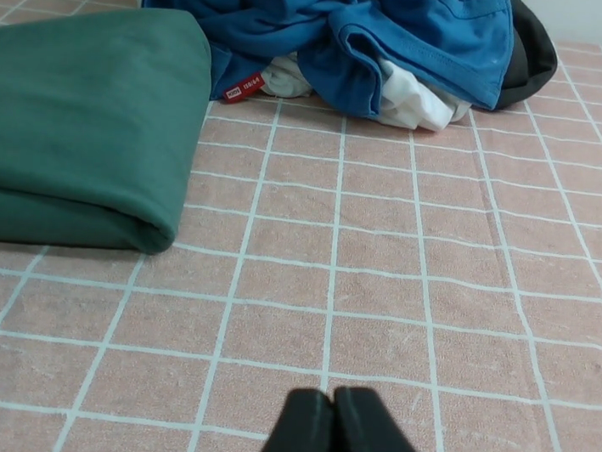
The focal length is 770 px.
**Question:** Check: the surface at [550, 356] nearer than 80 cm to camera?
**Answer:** yes

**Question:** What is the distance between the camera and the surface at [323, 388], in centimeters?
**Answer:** 32.9

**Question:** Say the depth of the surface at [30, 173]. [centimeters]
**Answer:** 37.2

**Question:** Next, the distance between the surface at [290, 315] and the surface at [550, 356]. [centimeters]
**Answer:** 12.5

